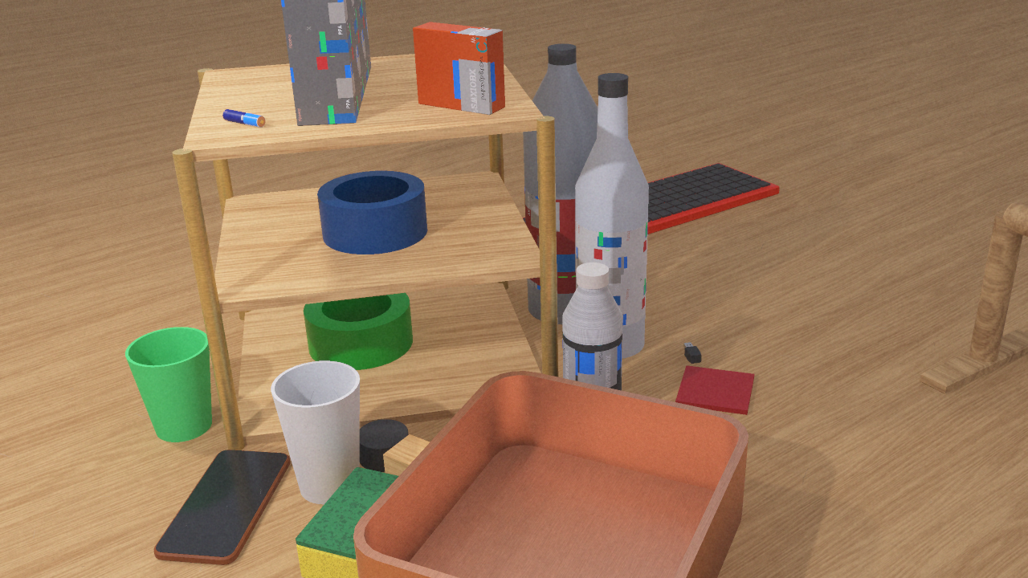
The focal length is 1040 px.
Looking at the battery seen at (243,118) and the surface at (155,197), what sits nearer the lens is the battery seen at (243,118).
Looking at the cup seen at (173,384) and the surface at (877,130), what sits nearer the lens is the cup seen at (173,384).
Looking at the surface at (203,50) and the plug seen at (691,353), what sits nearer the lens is the plug seen at (691,353).
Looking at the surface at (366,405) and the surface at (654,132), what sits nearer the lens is the surface at (366,405).
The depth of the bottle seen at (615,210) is 1046 mm.
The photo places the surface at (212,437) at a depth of 1015 mm.
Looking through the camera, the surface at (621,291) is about 1088 mm away.
